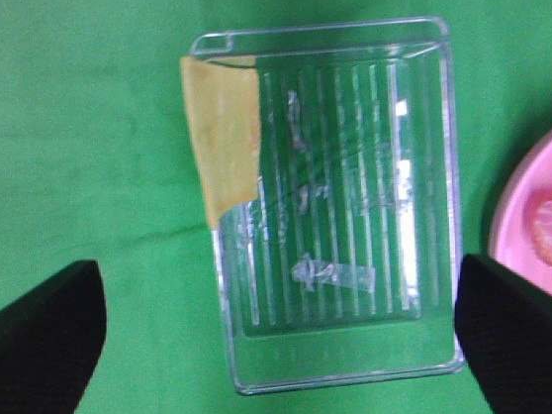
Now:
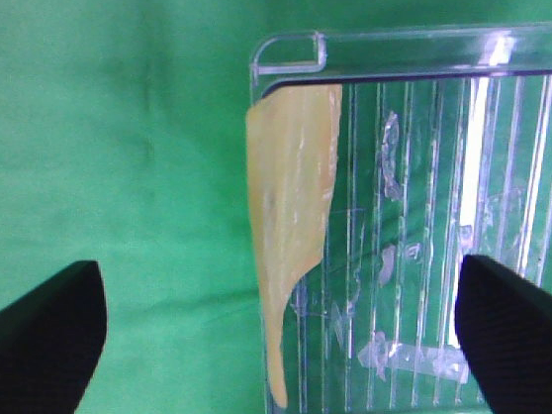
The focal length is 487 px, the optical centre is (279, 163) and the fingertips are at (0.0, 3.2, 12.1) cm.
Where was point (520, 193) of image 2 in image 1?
[388, 145]
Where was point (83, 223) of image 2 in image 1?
[92, 176]
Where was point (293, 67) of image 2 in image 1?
[214, 50]
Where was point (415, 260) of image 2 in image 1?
[323, 197]
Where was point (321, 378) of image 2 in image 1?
[266, 293]
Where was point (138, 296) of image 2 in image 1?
[129, 230]
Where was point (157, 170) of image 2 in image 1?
[141, 138]
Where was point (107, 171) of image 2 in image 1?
[107, 139]
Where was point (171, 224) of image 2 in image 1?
[152, 176]
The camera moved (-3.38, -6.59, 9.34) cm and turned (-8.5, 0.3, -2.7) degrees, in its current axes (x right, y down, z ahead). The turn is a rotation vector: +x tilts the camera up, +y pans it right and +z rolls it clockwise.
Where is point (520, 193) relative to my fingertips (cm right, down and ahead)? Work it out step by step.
In image 1: (388, 145)
Lens distortion: small
With the camera's turn undone = (388, 145) rotated by (8.5, -0.3, 2.7) degrees = (389, 77)
Parallax in x = 389 − 520 = -131 px
Pixels from centre = 389 − 279 = 110 px
Depth = (focal length × move right − pixels from centre × move ahead) ÷ parallax = (487 × (-3.38) − 110 × 9.34) ÷ (-131) = (-1646.06 − 1027.4) ÷ (-131) = -2673.46 ÷ (-131) = 20.4 cm
Right of the camera = (x − centre x) × depth ÷ focal length = (520 − 279) × 20.4 ÷ 487 = 10.1 cm
Down from the camera = (y − centre y) × depth ÷ focal length = (193 − 163) × 20.4 ÷ 487 = 1.3 cm
From the fingertips = (right, down, depth) − fingertips = (10.1, 1.3, 20.4) − (0.0, 3.2, 12.1) = (10.1, -1.9, 8.3) cm
Between the fingers? no
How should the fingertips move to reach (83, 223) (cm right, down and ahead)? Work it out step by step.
In image 1: (92, 176)
Lens distortion: small
With the camera's turn undone = (92, 176) rotated by (8.5, -0.3, 2.7) degrees = (89, 94)
Parallax in y = 94 − 223 = -129 px
Pixels from centre = 94 − 163 = -69 px
Depth = (focal length × move down − pixels from centre × move ahead) ÷ parallax = (487 × (-6.59) − (-69) × 9.34) ÷ (-129) = (-3209.33 − (-644.46)) ÷ (-129) = -2564.87 ÷ (-129) = 19.9 cm
Right of the camera = (x − centre x) × depth ÷ focal length = (83 − 279) × 19.9 ÷ 487 = -8.0 cm
Down from the camera = (y − centre y) × depth ÷ focal length = (223 − 163) × 19.9 ÷ 487 = 2.5 cm
From the fingertips = (right, down, depth) − fingertips = (-8.0, 2.5, 19.9) − (0.0, 3.2, 12.1) = (-8.0, -0.7, 7.8) cm
Between the fingers? no
